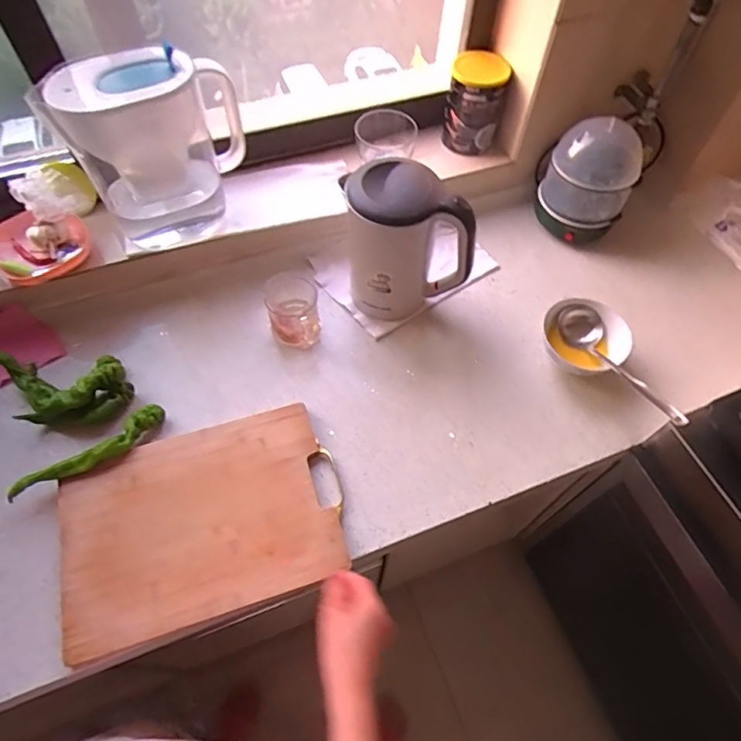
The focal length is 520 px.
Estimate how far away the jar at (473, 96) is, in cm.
95.5
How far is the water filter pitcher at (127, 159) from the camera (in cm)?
78.4
